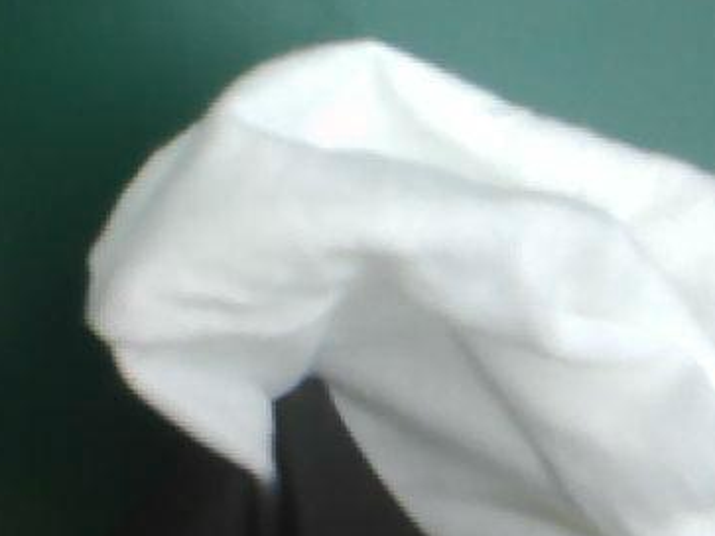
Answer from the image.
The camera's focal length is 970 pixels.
Which lies at a shorter distance from the camera: pixel column 507, row 75 or pixel column 272, row 462?
Pretty sure it's pixel column 272, row 462.

Let me know the depth of pixel column 467, row 519.
Depth: 12.6 cm.

Tell me the distance from the camera to pixel column 101, row 383.
Estimated at 12.2 cm.

